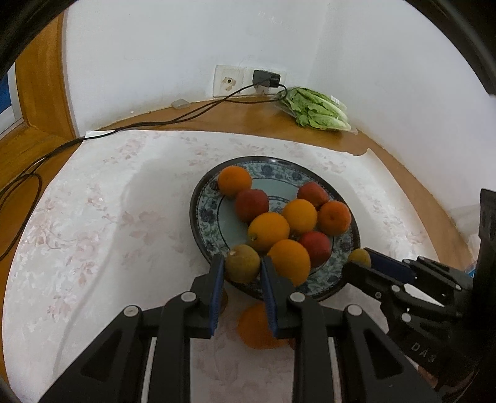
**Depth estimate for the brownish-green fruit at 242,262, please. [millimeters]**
113 mm

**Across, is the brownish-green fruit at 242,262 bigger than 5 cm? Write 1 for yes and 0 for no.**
0

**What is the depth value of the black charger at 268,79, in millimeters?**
382 mm

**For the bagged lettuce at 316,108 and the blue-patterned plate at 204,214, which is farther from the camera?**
the bagged lettuce

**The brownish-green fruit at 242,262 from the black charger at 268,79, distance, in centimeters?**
45.2 cm

